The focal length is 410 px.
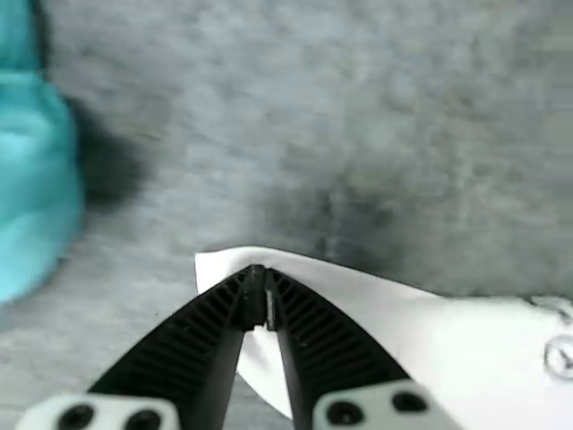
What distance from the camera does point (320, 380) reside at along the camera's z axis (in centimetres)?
8.4

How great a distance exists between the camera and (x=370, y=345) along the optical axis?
93mm

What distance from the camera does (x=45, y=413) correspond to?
0.072m

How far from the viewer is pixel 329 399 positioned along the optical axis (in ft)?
0.247

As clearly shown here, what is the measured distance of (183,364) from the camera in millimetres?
89

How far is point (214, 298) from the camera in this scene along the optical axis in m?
0.112

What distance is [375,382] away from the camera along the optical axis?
0.083 metres

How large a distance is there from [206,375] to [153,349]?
1.5 centimetres

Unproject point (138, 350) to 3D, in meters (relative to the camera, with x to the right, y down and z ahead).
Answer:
(-0.031, 0.032, 0.092)

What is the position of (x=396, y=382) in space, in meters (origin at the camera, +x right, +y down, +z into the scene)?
(0.024, 0.035, 0.083)

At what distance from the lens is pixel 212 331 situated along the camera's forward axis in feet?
0.325

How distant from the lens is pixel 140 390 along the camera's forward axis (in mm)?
82

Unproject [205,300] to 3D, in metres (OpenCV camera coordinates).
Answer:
(-0.019, 0.025, 0.110)

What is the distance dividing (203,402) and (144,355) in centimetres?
1.8

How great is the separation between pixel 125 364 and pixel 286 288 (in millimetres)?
47
